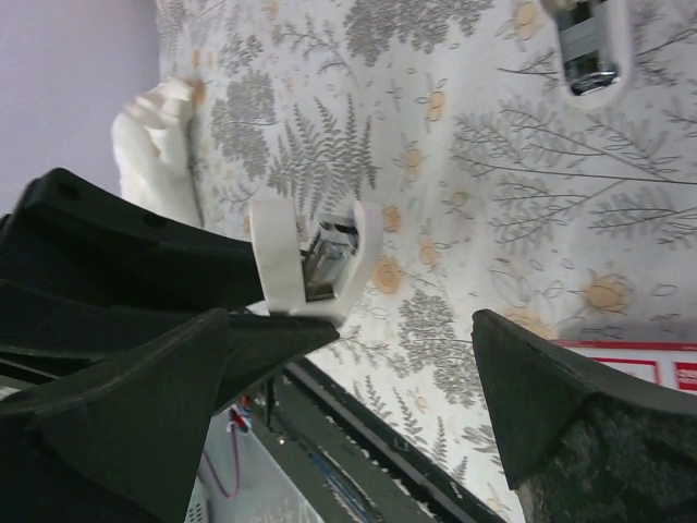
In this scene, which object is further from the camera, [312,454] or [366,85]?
[312,454]

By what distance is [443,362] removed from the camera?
27.0cm

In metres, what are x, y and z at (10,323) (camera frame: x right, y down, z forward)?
(-0.105, 0.017, 0.130)

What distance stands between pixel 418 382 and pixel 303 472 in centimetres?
22.0

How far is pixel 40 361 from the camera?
14.0cm

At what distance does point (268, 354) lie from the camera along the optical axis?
182mm

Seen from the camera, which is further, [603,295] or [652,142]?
[603,295]

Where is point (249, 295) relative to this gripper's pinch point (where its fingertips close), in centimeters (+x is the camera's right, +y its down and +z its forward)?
(-5.0, -0.4, 6.1)

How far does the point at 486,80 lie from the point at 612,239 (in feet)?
0.331

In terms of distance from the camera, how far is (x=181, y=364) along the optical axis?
0.357ft

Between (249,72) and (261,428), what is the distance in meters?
0.393

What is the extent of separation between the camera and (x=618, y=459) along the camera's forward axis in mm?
68

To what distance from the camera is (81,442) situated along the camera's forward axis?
0.070 metres

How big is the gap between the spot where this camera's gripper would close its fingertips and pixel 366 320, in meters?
0.177

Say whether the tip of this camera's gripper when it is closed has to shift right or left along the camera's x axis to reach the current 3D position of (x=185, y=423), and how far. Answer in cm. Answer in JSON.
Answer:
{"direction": "left", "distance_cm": 4.3}

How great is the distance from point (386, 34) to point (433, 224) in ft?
0.406

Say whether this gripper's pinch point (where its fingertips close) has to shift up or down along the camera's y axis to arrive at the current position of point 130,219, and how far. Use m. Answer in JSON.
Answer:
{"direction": "up", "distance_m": 0.038}

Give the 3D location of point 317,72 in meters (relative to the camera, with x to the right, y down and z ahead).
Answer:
(-0.027, -0.149, 0.326)

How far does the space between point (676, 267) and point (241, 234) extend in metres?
0.406

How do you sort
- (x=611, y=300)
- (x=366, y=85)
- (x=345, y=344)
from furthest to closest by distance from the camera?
1. (x=345, y=344)
2. (x=366, y=85)
3. (x=611, y=300)

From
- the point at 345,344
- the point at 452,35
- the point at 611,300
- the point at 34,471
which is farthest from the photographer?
the point at 345,344

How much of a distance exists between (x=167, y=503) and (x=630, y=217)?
0.632ft

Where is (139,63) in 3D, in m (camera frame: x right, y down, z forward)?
(-0.320, -0.306, 0.636)

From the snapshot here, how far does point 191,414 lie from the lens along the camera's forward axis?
11.5 centimetres

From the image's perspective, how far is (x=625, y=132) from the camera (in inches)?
6.78

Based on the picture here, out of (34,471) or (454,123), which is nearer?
(34,471)

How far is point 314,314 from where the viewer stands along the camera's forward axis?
0.173 metres
